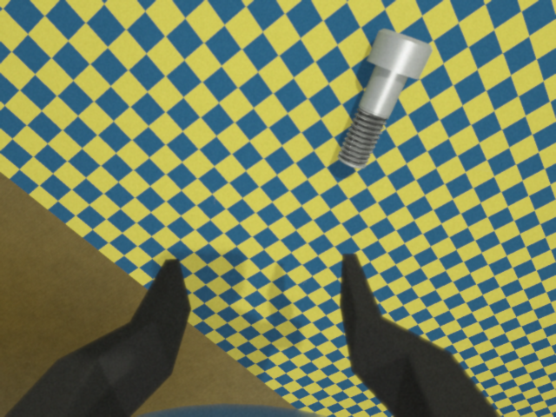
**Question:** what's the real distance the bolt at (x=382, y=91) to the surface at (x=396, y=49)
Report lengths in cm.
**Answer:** 1.8 cm

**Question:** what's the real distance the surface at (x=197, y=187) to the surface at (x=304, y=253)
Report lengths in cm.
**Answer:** 8.0 cm

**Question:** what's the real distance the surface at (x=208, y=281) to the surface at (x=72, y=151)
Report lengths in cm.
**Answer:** 11.3 cm

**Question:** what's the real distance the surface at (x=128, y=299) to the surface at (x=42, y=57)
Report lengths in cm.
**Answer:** 116.8 cm

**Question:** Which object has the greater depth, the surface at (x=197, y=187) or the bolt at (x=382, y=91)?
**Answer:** the surface at (x=197, y=187)

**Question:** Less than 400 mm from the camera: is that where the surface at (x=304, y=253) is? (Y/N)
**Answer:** Y

